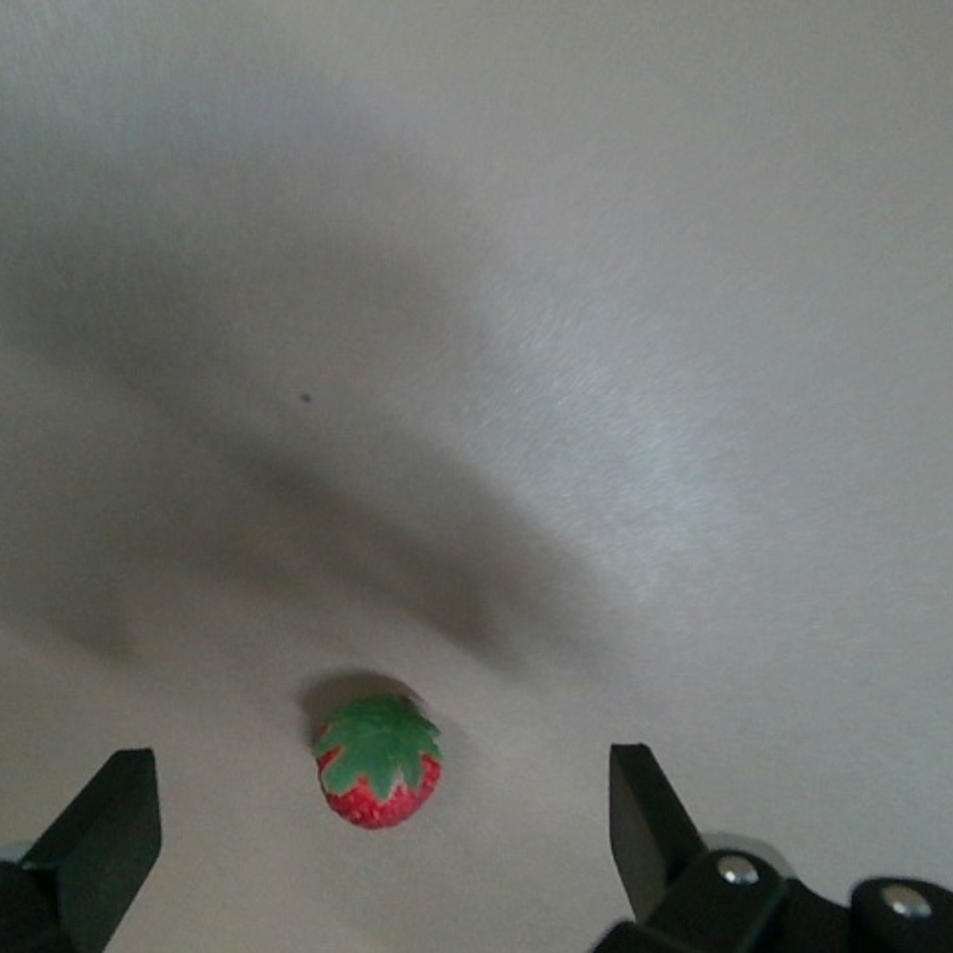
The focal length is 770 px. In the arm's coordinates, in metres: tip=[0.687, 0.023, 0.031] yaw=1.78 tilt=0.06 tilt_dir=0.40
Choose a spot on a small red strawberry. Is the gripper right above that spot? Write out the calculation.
Small red strawberry: pixel (376, 749)
Going straight down, the gripper lands at: (388, 721)
Offset right in the image ≈ -0.003 m
Offset up in the image ≈ -0.004 m
Image right, in the arm's axes = (cos(yaw), sin(yaw)) = (cos(1.78), sin(1.78)) = (-0.208, 0.978)
Image up, in the arm's axes = (-sin(yaw), cos(yaw)) = (-0.978, -0.208)
Move = offset right × image right + offset up × image up = -0.003 × (-0.208, 0.978) + (-0.004) × (-0.978, -0.208) = (0.005, -0.002) m
New position = tip + move = (0.687, 0.023) + (0.005, -0.002) = (0.692, 0.021) m
Distance to move = √(0.005² + (-0.002)²) = 0.005 m
Lined up (within 0.02 m)? 0.005 < 0.02, so yes
